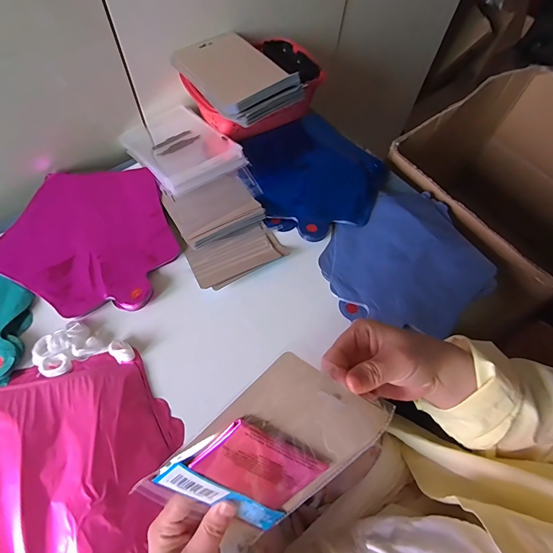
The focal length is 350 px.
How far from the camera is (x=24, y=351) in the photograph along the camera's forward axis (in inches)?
16.11

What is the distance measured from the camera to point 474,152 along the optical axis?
99.7cm

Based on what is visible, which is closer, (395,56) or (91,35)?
(91,35)

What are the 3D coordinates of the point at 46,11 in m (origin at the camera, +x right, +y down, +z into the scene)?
(-0.352, -0.407, 0.532)

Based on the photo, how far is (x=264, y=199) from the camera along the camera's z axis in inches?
20.83

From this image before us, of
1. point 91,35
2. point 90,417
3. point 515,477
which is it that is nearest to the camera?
point 515,477

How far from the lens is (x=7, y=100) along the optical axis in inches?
21.76

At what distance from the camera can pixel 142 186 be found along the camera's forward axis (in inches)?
20.38

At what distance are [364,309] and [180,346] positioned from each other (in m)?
0.236

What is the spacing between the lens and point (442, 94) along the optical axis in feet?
4.812

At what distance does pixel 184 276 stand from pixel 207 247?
50 millimetres

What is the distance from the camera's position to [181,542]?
274mm

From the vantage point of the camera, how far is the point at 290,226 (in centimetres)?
51.3

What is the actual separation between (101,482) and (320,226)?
0.403 meters

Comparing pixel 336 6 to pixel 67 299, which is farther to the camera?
pixel 336 6

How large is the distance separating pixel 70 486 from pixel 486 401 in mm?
401

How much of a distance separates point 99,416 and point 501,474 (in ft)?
1.290

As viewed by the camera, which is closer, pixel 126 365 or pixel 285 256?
pixel 126 365

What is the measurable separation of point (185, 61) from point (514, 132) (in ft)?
2.726

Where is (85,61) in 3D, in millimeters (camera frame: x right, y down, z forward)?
(-321, -362, 583)

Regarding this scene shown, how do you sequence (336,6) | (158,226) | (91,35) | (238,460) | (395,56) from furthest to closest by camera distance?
(395,56)
(336,6)
(91,35)
(158,226)
(238,460)

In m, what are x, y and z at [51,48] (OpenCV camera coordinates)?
(-0.362, -0.366, 0.559)

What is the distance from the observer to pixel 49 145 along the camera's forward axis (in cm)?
60.2
